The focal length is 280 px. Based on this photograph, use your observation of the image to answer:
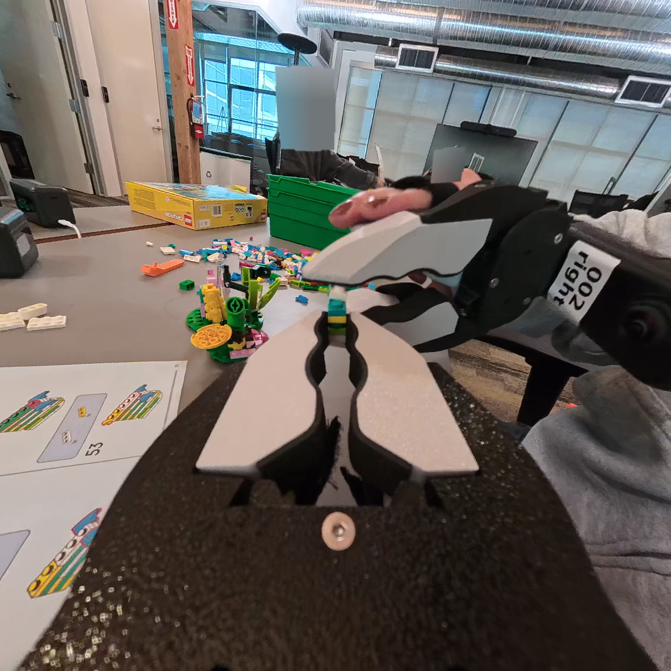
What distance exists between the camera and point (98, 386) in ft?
0.674

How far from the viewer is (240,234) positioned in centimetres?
64.8

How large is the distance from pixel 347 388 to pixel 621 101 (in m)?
7.369

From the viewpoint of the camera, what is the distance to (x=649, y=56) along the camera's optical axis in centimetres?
352.0

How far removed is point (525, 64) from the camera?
461.3 cm

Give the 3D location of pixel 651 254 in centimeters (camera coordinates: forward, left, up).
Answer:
(13.1, -14.7, 3.8)

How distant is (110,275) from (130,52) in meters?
5.214

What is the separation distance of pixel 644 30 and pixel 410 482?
19.266 ft

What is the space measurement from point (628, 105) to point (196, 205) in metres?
7.518

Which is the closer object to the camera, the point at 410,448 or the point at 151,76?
the point at 410,448

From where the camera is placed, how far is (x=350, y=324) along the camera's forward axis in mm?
118

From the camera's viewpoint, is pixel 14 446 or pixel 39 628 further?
pixel 14 446

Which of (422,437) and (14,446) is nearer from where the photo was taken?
(422,437)

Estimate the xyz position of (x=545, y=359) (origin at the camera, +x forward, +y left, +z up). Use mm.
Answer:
(437, -325, -37)

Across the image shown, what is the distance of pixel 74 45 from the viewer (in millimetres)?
2995

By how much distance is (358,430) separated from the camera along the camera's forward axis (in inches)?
2.83

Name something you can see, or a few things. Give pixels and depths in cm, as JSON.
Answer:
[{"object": "instruction sheets", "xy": [83, 410], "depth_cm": 18.7}]

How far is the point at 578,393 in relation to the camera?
23.0cm
